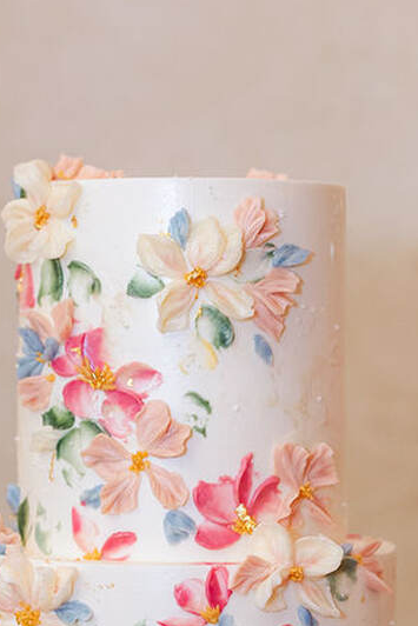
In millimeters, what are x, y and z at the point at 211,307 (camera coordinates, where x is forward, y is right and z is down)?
(1053, 1, -3)

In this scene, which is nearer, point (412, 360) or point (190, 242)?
point (190, 242)

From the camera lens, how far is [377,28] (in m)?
1.98

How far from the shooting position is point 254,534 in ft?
3.39

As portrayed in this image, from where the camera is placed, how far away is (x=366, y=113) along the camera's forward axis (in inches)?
77.8

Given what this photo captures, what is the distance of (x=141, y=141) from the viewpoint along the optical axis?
6.61ft

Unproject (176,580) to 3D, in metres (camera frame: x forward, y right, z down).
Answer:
(1.00, -0.02, 0.16)

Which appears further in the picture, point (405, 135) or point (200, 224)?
point (405, 135)

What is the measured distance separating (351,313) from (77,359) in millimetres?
958

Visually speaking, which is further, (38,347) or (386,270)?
(386,270)

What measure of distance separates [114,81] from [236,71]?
0.47ft

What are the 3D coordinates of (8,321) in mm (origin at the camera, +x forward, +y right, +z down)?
(2024, -236, 11)

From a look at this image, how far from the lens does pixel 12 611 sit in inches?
40.6

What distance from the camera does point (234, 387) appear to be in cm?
106

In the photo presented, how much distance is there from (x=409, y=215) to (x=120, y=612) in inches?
40.8

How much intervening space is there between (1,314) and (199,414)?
3.30 ft

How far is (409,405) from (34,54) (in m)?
0.60

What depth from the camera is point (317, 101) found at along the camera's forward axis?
199 cm

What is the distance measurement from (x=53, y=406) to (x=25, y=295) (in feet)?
0.27

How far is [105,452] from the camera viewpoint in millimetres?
1052

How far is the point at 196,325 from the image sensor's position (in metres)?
1.05
